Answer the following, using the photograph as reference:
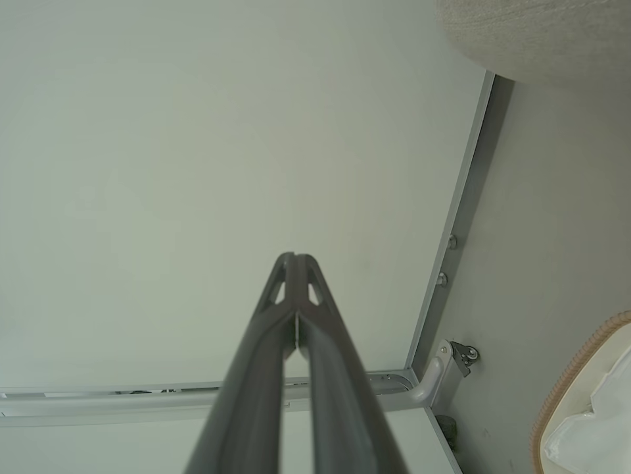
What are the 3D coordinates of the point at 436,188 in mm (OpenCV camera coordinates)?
(258, -104, 715)

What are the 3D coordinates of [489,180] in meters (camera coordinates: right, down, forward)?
(0.380, -0.123, 0.735)

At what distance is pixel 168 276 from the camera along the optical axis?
0.70 meters

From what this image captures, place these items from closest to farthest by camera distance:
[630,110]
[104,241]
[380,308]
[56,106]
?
[630,110], [56,106], [104,241], [380,308]

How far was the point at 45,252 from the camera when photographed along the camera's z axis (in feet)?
2.03

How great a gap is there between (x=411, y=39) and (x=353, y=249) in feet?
1.40

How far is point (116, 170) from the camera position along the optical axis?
1.894 ft

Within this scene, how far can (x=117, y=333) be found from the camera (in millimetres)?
749

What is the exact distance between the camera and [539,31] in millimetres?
219

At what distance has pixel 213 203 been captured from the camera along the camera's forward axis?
64.6 centimetres

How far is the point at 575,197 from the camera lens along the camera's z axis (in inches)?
21.17

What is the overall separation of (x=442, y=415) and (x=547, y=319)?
46.5cm

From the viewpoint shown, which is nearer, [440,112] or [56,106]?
[56,106]

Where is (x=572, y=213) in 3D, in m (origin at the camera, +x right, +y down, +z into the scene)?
(0.414, -0.038, 0.544)

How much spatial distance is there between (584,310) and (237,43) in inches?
27.89

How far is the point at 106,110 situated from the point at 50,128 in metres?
0.11

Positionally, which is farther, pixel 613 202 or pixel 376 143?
pixel 376 143

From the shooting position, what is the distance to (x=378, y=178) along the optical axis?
68.4 cm

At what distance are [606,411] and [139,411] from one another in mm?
871

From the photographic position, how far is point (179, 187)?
618 millimetres

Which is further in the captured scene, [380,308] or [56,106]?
[380,308]

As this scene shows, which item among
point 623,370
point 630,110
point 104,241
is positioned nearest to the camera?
point 623,370

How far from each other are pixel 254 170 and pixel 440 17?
40.8 centimetres
